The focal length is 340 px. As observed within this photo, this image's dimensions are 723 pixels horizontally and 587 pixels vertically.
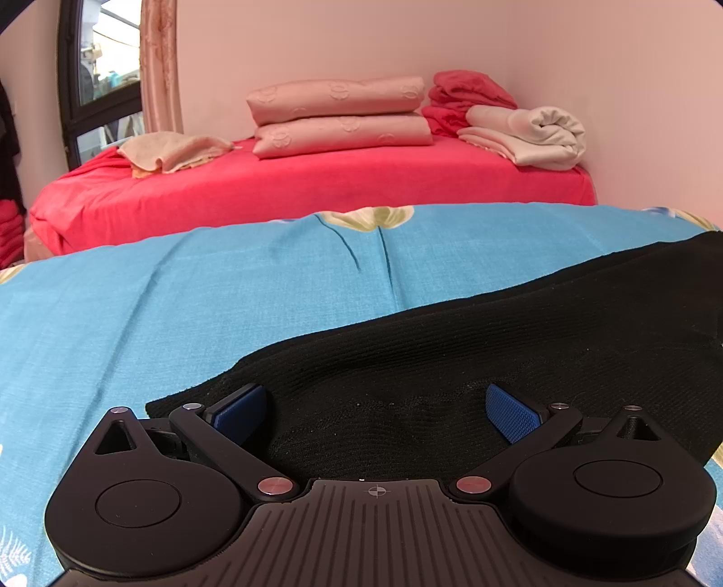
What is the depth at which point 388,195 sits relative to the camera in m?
0.799

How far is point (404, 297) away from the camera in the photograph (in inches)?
9.76

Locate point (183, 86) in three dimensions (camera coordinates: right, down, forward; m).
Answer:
(-0.877, -1.002, 1.114)

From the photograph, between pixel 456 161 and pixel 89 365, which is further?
pixel 456 161

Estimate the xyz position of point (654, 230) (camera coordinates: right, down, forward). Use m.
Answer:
(0.405, -0.110, 0.356)

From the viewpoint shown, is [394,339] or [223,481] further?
[394,339]

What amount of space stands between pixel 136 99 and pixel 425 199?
1.624 meters

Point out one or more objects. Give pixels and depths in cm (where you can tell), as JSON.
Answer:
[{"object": "rolled white blanket", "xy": [533, 136], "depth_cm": 76.4}, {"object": "red bed", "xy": [294, 185], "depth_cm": 76.4}, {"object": "blue sheet", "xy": [181, 316], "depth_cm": 24.4}, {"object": "beige towel", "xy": [176, 151], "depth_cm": 89.1}, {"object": "window", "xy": [100, 72]}]

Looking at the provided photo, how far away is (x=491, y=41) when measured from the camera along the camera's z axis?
44.67 inches

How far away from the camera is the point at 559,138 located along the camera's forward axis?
752 millimetres

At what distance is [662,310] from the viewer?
0.203 m

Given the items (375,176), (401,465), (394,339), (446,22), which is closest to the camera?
(401,465)

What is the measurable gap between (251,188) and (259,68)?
0.861 metres

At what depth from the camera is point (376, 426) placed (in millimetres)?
143

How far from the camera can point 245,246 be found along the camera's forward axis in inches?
13.04

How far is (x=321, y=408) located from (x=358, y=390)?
2.0 cm

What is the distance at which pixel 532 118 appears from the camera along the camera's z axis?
72.9 cm

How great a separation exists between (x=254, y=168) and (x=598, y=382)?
85.0cm
